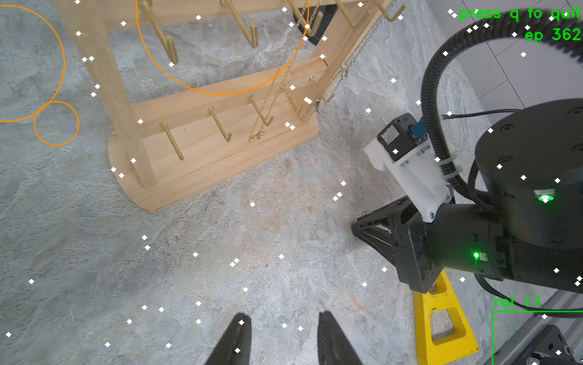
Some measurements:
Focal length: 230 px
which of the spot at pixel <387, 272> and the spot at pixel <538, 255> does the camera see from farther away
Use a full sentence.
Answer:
Of the spot at pixel <387, 272> and the spot at pixel <538, 255>, the more distant from the viewpoint is the spot at pixel <387, 272>.
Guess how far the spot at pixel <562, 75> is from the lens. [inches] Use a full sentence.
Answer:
The distance between the lens and the spot at pixel <562, 75> is 19 in.
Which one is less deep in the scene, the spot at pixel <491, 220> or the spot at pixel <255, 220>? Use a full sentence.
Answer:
Of the spot at pixel <491, 220> and the spot at pixel <255, 220>, the lower depth value goes to the spot at pixel <491, 220>.
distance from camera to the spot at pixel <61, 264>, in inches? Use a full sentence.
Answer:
Along the camera's viewing axis, the spot at pixel <61, 264> is 7 in out.
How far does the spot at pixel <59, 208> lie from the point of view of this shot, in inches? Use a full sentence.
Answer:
Judging by eye, the spot at pixel <59, 208> is 8 in from the camera.
